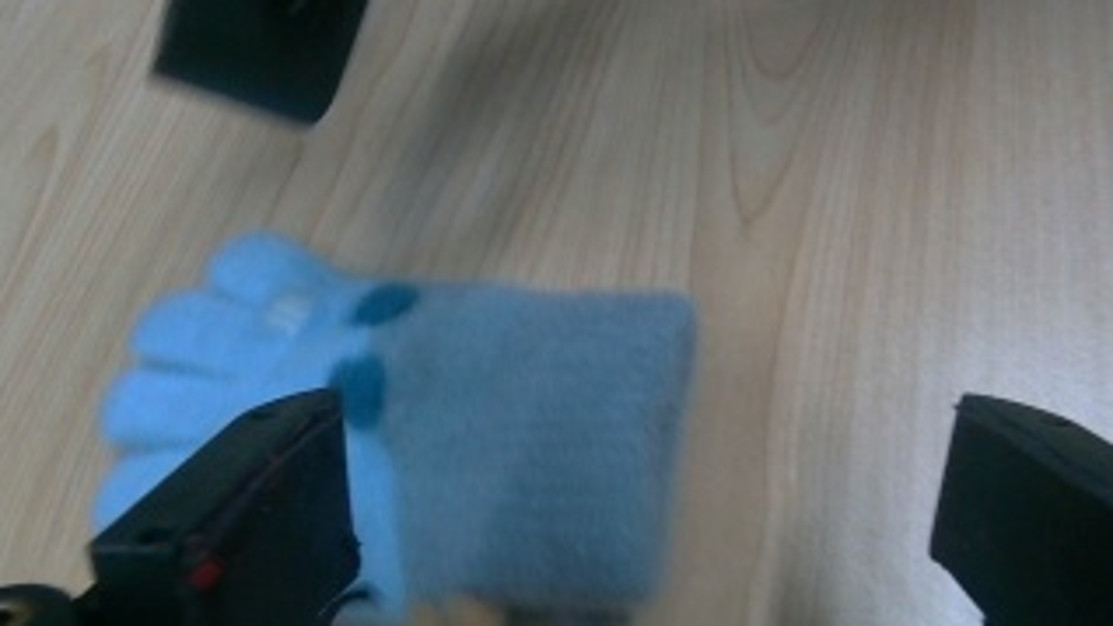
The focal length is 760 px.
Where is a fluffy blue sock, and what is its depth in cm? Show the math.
Position in the image: (516, 386)
Edges: (363, 622), (413, 286)
Size in the image = √((413 - 363)² + (622 - 286)²) = 340 px
Physical size ≈ 6.6 cm
Depth = focal length · physical size / size in the image = 760 · 6.6 / 340 = 14.8 cm
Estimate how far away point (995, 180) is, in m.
0.170
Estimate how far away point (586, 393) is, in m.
0.132
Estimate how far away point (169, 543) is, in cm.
6.5
